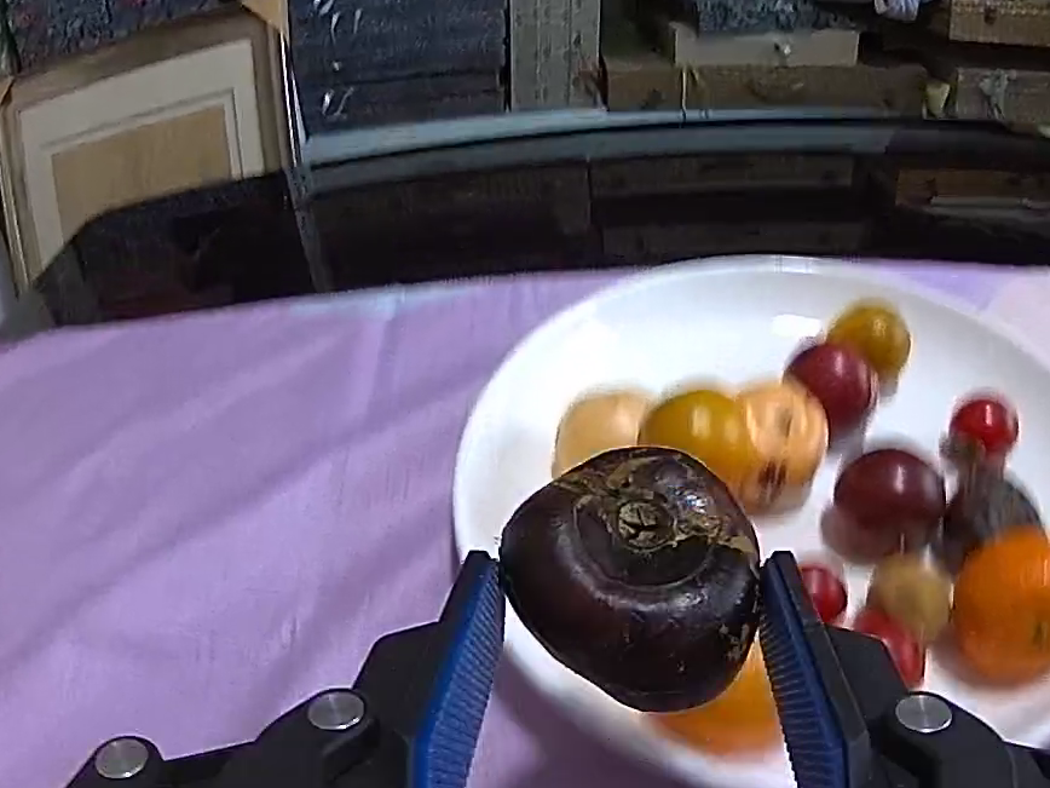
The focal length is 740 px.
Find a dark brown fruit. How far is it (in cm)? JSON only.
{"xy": [632, 559], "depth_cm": 11.3}
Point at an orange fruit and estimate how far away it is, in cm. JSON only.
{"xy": [1022, 603], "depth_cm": 19.2}
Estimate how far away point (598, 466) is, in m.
0.13
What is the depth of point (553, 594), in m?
0.11
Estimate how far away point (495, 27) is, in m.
1.19
